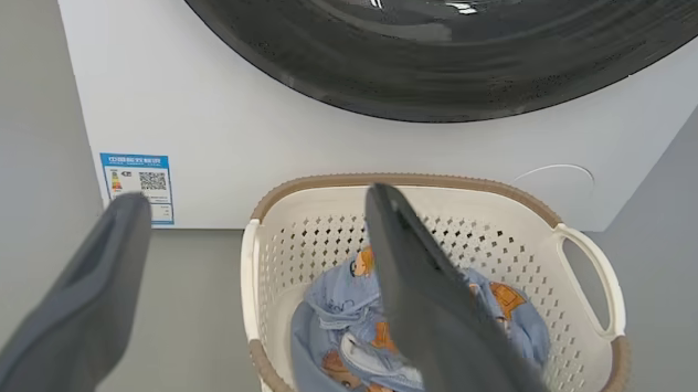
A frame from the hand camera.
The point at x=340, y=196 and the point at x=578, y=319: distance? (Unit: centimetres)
about 21.5 centimetres

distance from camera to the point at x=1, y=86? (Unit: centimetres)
about 69.1 centimetres

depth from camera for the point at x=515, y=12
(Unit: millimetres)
about 409 millimetres

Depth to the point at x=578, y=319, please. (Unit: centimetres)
about 48.4 centimetres

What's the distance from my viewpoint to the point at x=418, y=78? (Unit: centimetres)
about 42.3 centimetres

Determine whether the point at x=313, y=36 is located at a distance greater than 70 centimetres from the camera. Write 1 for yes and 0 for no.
0

